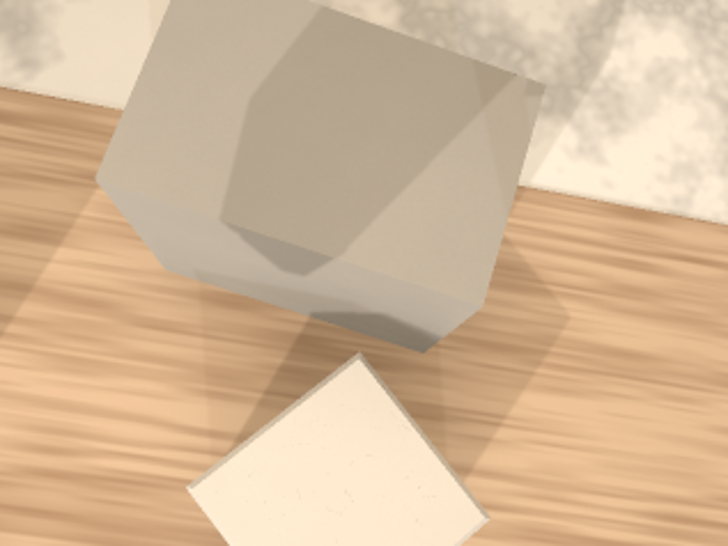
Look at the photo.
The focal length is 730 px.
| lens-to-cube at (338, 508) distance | 0.172 metres |
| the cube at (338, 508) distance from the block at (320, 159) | 0.081 metres |
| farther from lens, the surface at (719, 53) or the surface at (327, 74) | the surface at (719, 53) |
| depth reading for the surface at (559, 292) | 0.243 metres |
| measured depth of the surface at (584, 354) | 0.239 metres |
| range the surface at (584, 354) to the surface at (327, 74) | 0.131 metres |
